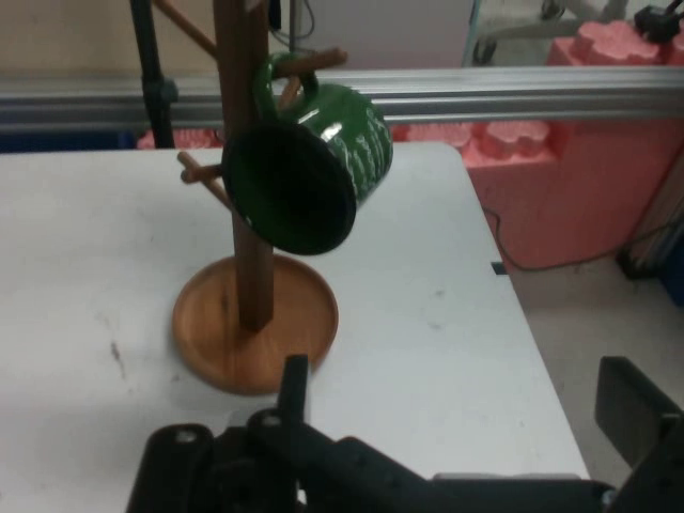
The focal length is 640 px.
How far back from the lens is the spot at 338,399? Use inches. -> 22.0 in
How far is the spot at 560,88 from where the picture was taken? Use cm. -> 101.3 cm
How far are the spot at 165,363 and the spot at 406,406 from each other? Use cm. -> 21.4 cm
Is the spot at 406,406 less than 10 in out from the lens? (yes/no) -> no
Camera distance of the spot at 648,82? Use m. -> 1.050 m
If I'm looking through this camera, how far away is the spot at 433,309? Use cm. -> 63.0 cm
